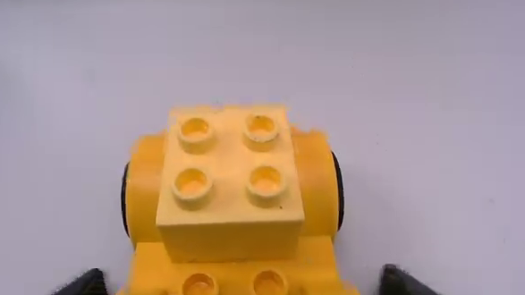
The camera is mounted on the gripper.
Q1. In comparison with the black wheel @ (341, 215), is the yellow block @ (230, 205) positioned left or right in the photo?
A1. Left.

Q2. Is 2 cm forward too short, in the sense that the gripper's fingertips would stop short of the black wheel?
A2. Nope.

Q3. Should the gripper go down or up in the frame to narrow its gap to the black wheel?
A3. Up.

